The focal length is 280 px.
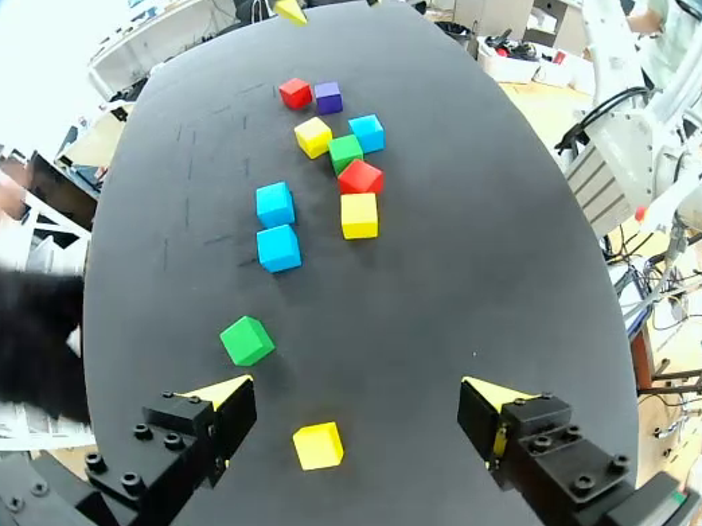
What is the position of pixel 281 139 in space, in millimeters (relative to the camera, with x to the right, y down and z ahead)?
(-86, -154, 320)

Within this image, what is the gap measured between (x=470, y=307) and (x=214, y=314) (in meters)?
0.240

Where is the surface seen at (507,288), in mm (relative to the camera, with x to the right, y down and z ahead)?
(146, 22, 235)

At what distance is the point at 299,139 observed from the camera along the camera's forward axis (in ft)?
0.958

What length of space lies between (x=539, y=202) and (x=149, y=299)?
45.5 cm

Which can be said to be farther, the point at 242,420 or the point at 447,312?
the point at 447,312

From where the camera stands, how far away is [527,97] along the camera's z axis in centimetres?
135.8

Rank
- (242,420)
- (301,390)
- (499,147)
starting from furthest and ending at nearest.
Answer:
(499,147) → (301,390) → (242,420)

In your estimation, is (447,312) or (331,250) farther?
(331,250)

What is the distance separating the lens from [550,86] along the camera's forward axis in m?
1.418

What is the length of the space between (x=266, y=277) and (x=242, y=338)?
0.221ft

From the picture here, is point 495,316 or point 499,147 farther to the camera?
point 499,147

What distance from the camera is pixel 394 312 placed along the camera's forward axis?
0.780 feet

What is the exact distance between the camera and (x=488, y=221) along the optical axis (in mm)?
260

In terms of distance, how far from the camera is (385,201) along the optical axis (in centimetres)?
27.6

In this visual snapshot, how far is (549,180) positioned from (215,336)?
1.340ft

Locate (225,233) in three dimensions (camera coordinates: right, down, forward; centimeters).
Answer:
(-13.4, -3.3, 28.0)

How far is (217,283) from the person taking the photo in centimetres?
26.1

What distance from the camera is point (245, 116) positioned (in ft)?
1.138

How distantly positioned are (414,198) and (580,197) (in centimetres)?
51.9

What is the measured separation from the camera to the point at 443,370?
217 mm

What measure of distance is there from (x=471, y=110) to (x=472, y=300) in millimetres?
258

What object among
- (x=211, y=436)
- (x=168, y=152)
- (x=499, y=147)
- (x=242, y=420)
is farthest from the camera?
(x=168, y=152)
